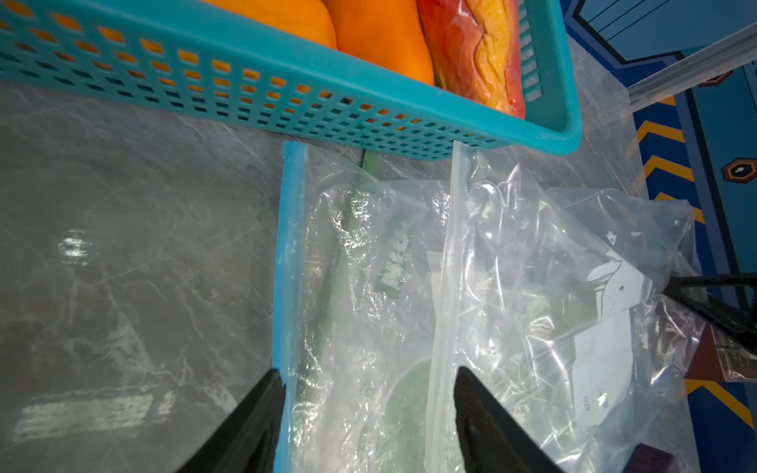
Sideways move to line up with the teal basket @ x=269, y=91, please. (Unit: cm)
4.7 cm left to line up with the teal basket @ x=269, y=91.
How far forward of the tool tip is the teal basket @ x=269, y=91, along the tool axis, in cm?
7.5 cm ahead.
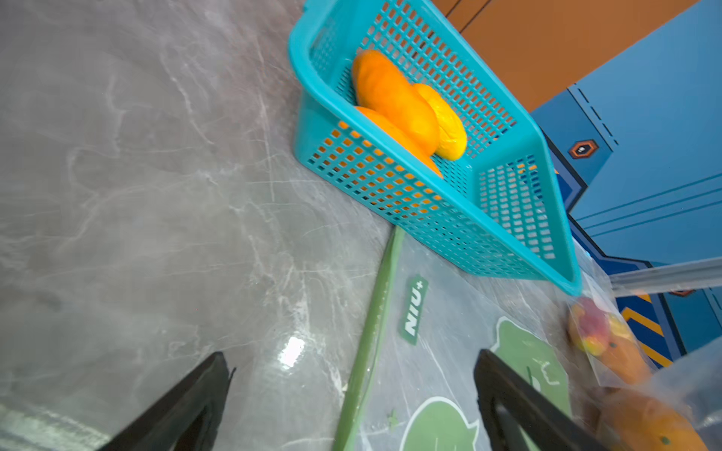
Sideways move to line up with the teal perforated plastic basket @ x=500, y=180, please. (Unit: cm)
23.1 cm right to line up with the teal perforated plastic basket @ x=500, y=180.
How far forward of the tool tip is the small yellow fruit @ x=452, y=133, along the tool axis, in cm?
30.3 cm ahead.
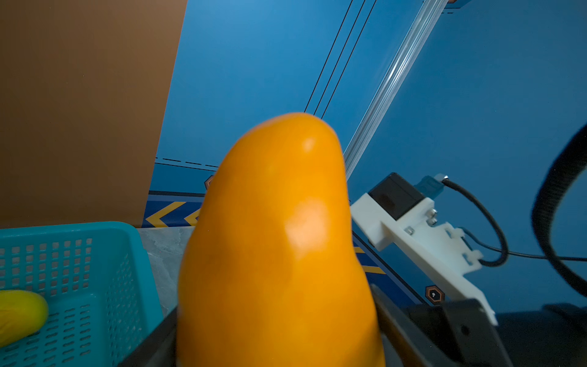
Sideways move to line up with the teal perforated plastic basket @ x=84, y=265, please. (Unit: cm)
29.0 cm left to line up with the teal perforated plastic basket @ x=84, y=265.
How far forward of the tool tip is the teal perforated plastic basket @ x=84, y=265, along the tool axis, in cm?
14.8 cm ahead.
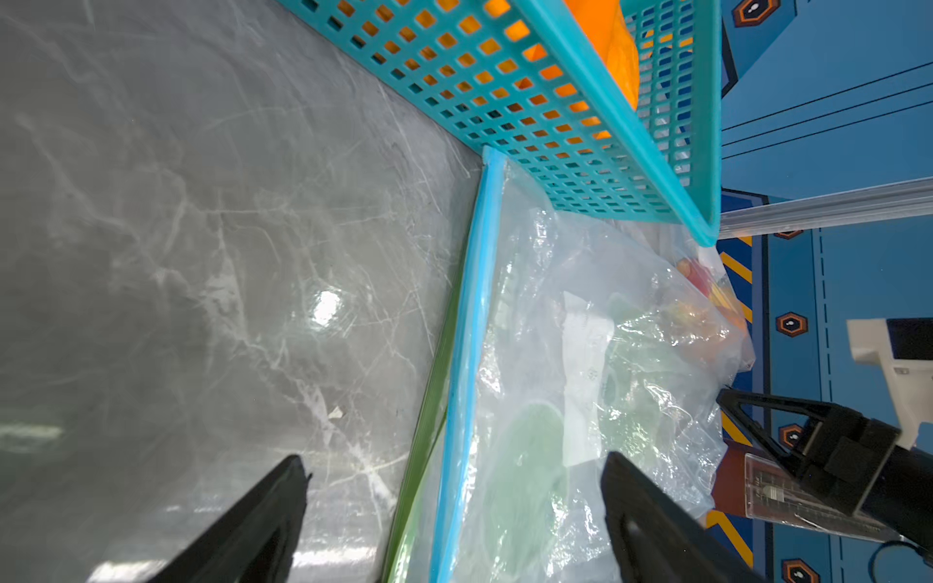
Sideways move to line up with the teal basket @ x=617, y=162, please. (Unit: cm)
8.2 cm right to line up with the teal basket @ x=617, y=162.
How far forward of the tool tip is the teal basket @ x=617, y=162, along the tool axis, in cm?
11.4 cm ahead.
